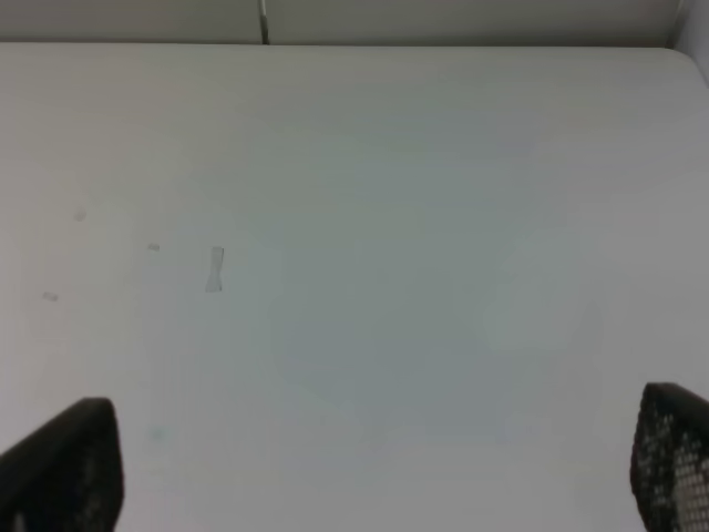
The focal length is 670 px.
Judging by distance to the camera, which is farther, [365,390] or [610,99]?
[610,99]

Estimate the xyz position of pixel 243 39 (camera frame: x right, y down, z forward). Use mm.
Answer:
(-114, -226, 675)

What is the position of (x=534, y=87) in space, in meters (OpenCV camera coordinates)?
(0.161, -0.164, 0.619)

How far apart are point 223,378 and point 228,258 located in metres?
0.098

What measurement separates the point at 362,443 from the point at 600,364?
16.1 cm

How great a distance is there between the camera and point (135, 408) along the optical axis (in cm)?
39.9

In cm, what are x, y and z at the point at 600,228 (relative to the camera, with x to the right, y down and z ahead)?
(18.2, -2.8, 50.7)

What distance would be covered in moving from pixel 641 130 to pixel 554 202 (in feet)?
0.414

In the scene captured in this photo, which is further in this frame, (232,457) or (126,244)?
(126,244)

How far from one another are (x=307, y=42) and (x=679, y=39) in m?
0.371

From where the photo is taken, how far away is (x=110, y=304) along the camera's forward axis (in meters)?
0.448

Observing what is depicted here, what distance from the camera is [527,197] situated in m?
0.527

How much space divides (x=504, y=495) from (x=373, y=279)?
0.167 metres

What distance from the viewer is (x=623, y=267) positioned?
0.483 metres

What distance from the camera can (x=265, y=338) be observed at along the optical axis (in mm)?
438

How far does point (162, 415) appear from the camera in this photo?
1.309ft

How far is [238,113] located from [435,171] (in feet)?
0.594

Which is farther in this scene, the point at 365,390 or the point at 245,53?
the point at 245,53

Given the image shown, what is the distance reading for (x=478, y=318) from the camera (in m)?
0.452

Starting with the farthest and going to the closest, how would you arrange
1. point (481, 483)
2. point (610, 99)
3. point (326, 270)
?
point (610, 99)
point (326, 270)
point (481, 483)

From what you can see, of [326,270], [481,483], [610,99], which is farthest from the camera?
[610,99]

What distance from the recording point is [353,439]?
0.395 metres

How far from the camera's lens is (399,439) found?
39.5 centimetres
